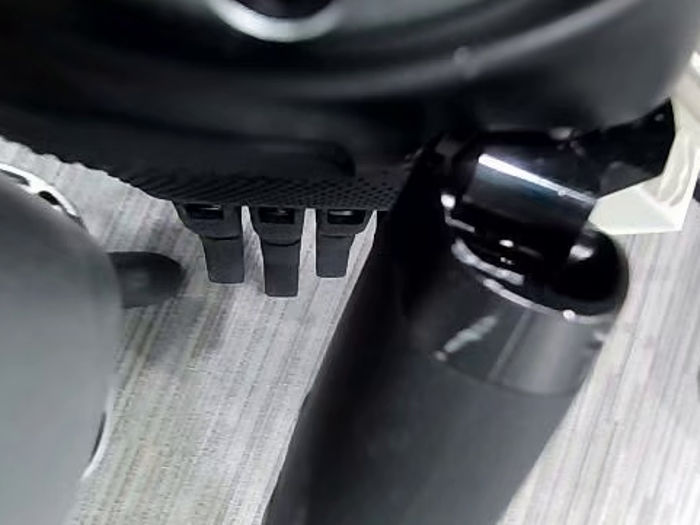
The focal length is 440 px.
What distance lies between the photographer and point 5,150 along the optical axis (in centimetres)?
49.9

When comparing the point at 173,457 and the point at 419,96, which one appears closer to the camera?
the point at 419,96

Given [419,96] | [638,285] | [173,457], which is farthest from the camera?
[638,285]

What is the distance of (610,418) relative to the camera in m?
1.013

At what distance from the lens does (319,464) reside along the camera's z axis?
85 mm

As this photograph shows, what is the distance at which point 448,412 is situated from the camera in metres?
0.069

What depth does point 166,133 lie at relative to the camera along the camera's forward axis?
60 mm

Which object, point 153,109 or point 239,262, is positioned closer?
point 153,109

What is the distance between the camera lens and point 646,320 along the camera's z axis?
105.1cm

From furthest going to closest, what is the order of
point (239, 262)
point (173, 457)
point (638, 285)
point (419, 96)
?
point (638, 285), point (173, 457), point (239, 262), point (419, 96)

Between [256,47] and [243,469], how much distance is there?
2.266ft

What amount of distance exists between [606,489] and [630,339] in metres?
0.352

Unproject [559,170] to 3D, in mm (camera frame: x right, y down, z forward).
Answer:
(28, -12, 62)

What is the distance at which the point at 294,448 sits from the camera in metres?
0.094

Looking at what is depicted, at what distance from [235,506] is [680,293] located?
1109 mm

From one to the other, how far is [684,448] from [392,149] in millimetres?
1476

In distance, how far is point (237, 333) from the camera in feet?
2.058

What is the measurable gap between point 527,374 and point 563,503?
44.16 inches

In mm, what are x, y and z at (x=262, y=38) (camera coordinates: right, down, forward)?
(-10, -26, 52)

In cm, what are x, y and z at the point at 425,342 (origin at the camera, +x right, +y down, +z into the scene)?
(1.1, 1.2, 6.7)

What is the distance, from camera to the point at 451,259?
0.063m

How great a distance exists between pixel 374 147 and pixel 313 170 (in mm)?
10

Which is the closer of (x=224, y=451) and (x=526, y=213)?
(x=526, y=213)
